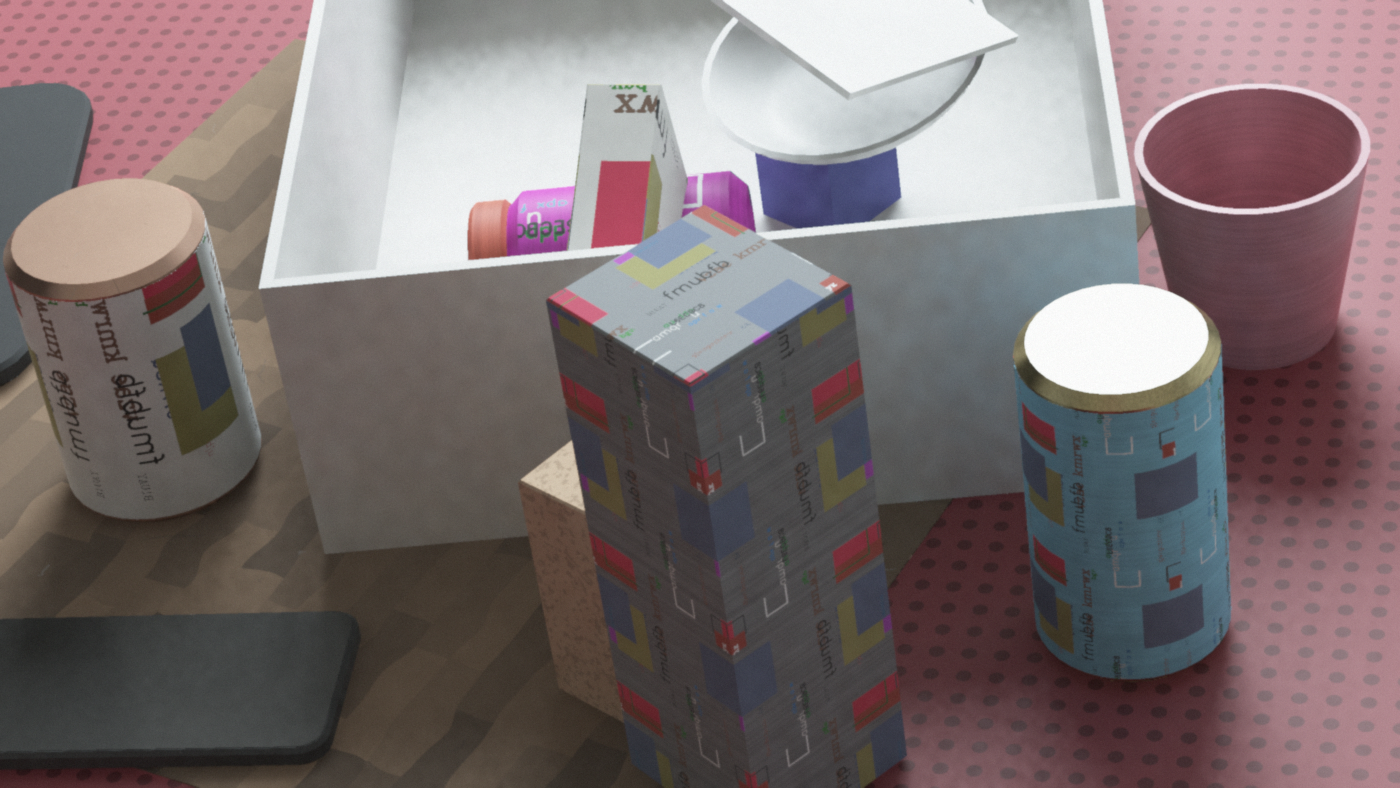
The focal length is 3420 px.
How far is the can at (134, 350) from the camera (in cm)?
125.9
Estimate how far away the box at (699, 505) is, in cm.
107.3
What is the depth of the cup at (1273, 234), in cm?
127.3
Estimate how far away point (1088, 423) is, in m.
1.072
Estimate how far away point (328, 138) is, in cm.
130.4
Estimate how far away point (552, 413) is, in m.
1.205
